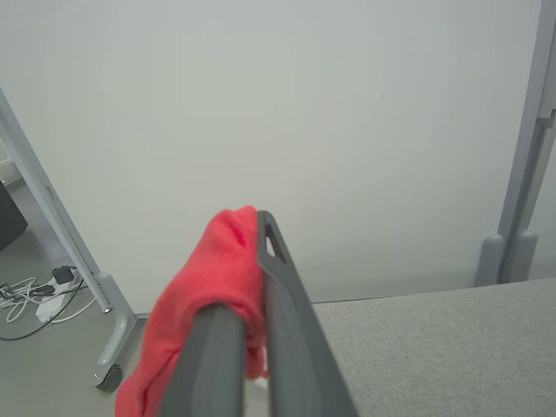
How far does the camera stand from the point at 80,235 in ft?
2.27

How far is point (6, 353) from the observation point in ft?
3.18

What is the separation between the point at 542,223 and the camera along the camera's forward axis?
2.017 ft

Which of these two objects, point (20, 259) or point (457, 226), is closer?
point (457, 226)

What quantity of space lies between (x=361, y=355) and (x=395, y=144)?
0.38m

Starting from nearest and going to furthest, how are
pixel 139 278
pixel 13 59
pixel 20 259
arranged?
pixel 13 59 → pixel 139 278 → pixel 20 259

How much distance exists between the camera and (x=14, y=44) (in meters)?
0.47

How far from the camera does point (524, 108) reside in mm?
504

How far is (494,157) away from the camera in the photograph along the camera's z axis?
21.62 inches

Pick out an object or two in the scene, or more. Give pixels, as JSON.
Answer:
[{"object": "red garment", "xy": [215, 278]}]

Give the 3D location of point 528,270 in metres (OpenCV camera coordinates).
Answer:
(0.561, 0.138, 0.654)

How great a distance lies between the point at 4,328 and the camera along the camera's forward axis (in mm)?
1072

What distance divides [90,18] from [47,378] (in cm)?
104.5

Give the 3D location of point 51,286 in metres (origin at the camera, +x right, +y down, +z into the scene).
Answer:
(-1.000, 0.350, 1.204)

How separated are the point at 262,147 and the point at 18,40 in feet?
1.60

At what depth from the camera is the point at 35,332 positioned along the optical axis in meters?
1.03

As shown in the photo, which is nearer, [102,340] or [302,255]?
[302,255]

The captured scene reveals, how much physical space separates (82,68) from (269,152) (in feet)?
1.24
